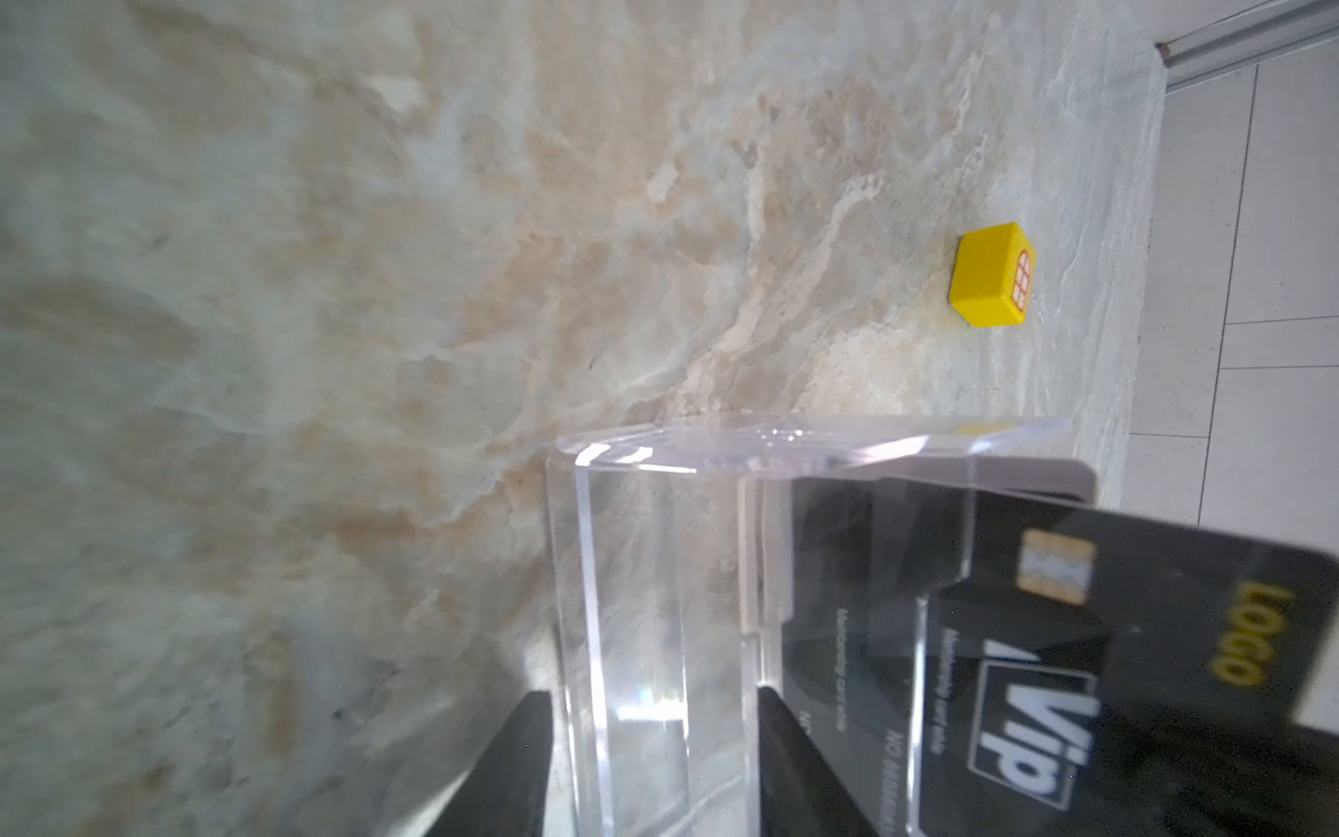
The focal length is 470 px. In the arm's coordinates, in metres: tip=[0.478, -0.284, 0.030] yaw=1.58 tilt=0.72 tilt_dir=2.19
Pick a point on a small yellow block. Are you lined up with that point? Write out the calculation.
Small yellow block: pixel (993, 275)
Spot straight below the gripper: (604, 678)
Error right in the image ≈ 0.183 m
Error up in the image ≈ 0.107 m
Image right, in the arm's axes = (cos(yaw), sin(yaw)) = (cos(1.58), sin(1.58)) = (-0.009, 1.000)
Image up, in the arm's axes = (-sin(yaw), cos(yaw)) = (-1.000, -0.009)
Move = error right · image right + error up · image up = 0.183 · (-0.009, 1.000) + 0.107 · (-1.000, -0.009) = (-0.109, 0.182) m
Goal = tip + move = (0.478, -0.284) + (-0.109, 0.182) = (0.369, -0.102) m
Length of the move = √((-0.109)² + 0.182²) = 0.212 m
Lined up (within 0.02 m)? 0.212 ≥ 0.02, so no
